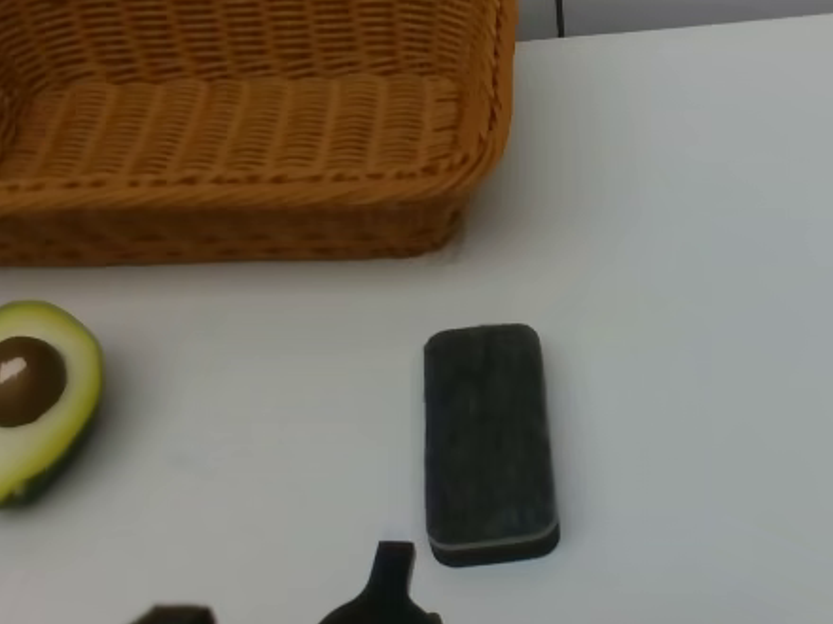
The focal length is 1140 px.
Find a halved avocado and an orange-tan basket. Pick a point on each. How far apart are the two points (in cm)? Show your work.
Halved avocado: pixel (42, 356), depth ≈ 44.5 cm
Orange-tan basket: pixel (235, 110), depth ≈ 62.3 cm
Gap across the image ≈ 13.6 cm
Depth gap = 62.3 - 44.5 = 17.8 cm
Total distance = sqrt(gap across the image^2 + depth gap^2) = sqrt(13.6^2 + 17.8^2) = 22.4 cm
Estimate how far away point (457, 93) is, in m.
0.62
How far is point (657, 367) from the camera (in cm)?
48.9
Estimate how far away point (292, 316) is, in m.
0.52
